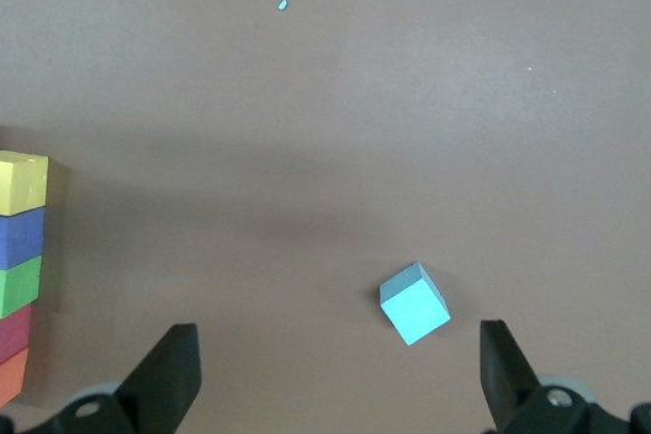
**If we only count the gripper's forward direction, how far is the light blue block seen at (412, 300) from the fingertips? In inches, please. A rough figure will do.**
14

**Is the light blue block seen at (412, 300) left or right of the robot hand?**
right

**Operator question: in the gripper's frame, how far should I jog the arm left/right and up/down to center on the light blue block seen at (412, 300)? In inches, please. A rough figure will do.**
2 to the right, then 6 down

